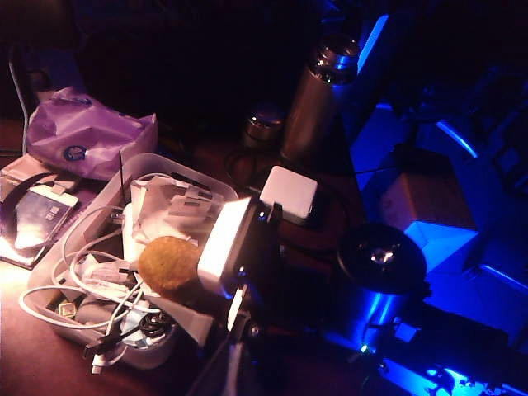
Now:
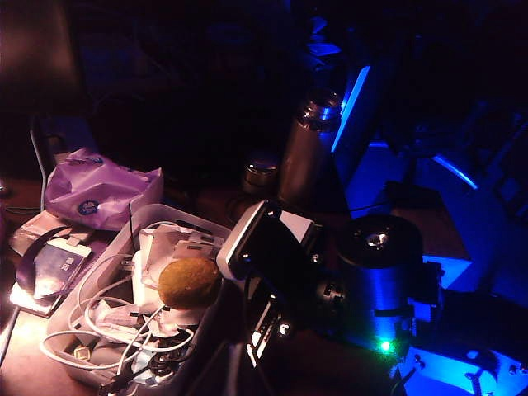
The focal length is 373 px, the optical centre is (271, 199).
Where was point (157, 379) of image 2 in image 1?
[148, 341]
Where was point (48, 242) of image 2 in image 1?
[30, 189]
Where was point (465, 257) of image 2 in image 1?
[472, 228]
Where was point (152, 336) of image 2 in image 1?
[143, 294]
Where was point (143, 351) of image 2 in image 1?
[133, 311]
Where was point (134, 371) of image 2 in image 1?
[124, 332]
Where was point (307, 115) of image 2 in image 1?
[320, 63]
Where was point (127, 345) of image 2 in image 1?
[116, 304]
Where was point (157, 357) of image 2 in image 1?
[148, 318]
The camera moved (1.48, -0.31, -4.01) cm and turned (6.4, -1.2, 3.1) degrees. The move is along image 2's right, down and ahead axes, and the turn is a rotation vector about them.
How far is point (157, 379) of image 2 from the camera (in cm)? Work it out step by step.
Match in image 1: (148, 341)
Lens distortion: small
With the camera's turn undone = (148, 341) rotated by (-6.4, 1.2, -3.1) degrees = (160, 397)
Shift in y = 397 - 379 = 18 px
Pixels from centre = 397 - 199 = 198 px
Depth = (focal length * move down - pixels from centre * move ahead) / shift = (373 * (-0.31) - 198 * (-4.01)) / 18 = (-115.63 - (-793.98)) / 18 = 678.35 / 18 = 37.7 cm
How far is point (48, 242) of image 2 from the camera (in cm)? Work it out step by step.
Match in image 1: (30, 189)
Lens distortion: small
With the camera's turn undone = (30, 189) rotated by (-6.4, 1.2, -3.1) degrees = (41, 243)
Shift in x = 41 - 48 = -7 px, too small to triangulate
Estimated depth: about 53.7 cm
